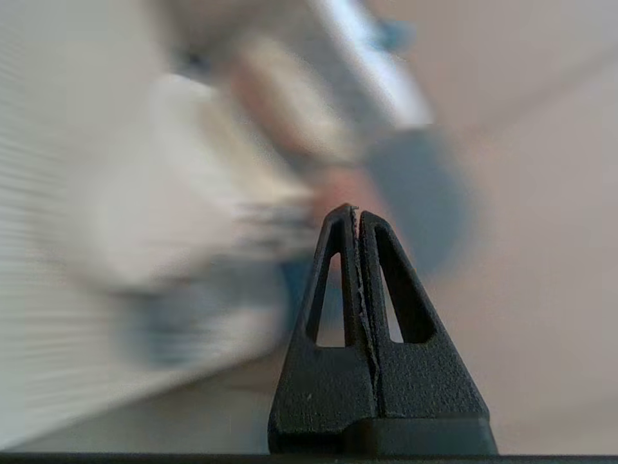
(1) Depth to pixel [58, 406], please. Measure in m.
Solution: 0.464 m
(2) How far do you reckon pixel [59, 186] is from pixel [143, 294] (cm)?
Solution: 20.1 cm
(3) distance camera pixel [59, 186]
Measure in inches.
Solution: 24.4 in
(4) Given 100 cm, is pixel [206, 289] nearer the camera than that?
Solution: yes
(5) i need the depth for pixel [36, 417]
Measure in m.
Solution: 0.443 m
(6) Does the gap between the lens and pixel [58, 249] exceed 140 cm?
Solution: no
